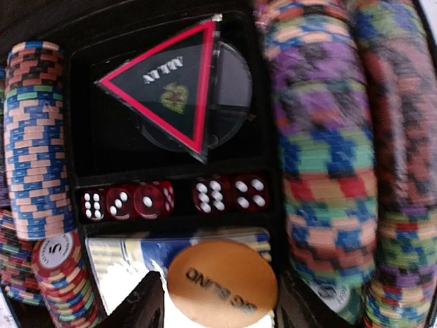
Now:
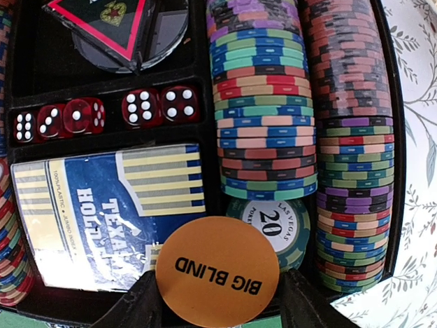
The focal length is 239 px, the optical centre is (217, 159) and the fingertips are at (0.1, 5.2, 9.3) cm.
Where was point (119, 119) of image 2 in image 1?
[188, 198]
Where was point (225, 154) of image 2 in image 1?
[296, 245]
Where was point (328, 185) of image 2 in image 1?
[382, 261]
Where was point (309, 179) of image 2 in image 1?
[367, 265]
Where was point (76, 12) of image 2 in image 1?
[133, 92]
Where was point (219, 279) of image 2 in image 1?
out of view
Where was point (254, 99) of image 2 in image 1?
[325, 202]
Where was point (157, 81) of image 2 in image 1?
[226, 169]
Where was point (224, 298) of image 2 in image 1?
out of view
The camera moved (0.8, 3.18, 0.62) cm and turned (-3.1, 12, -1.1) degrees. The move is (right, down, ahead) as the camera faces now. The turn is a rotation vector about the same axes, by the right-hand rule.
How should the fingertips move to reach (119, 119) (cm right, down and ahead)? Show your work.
Match in image 1: (188, 198)
Lens distortion: small
With the camera's turn undone = (188, 198) rotated by (3.1, -12, 1.1) degrees = (135, 185)
Disparity in y = 185 - 119 = 66 px
Pixels from centre = 185 - 159 = 26 px
Depth = (focal length * move down - pixels from centre * move ahead) / disparity = (239 * 3.18 - 26 * 0.62) / 66 = (760.02 - 16.12) / 66 = 743.9 / 66 = 11.3 cm
Right of the camera: about -4.9 cm
Down from the camera: about -2.0 cm
Offset = (right, down, depth) - fingertips = (-4.9, -2.0, 11.3) - (0.1, 5.2, 9.3) = (-5.0, -7.2, 2.0) cm
Would closing now pinch that exact spot? no
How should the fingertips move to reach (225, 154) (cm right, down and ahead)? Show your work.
Match in image 1: (296, 245)
Lens distortion: too large to triangulate
Estimated depth: about 8.5 cm
Right of the camera = (x - centre x) * depth / focal length = (225 - 217) * 8.5 / 239 = 0.3 cm
Down from the camera = (y - centre y) * depth / focal length = (154 - 159) * 8.5 / 239 = -0.2 cm
Offset = (right, down, depth) - fingertips = (0.3, -0.2, 8.5) - (0.1, 5.2, 9.3) = (0.2, -5.4, -0.8) cm
Would closing now pinch that exact spot? no
